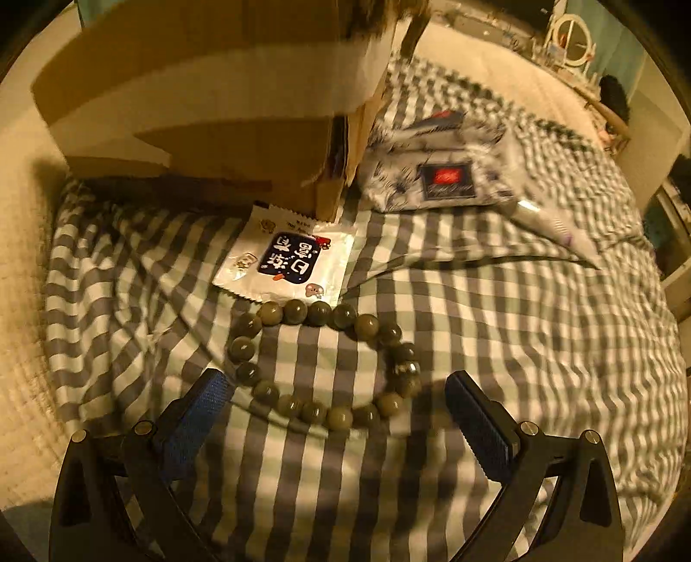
The actual distance between the surface at (433, 513) and the surface at (462, 467) is close to 0.027 m.
Measured from the camera, the farther of the surface at (355, 250) and the surface at (433, 513) is the surface at (355, 250).
In the real scene, the surface at (184, 381) and the surface at (136, 333) are separated by 0.043 m, point to point.
The estimated distance from the surface at (554, 225) to the surface at (351, 464) is 0.212 m.
The surface at (184, 381) appears at a camera distance of 0.107 m.
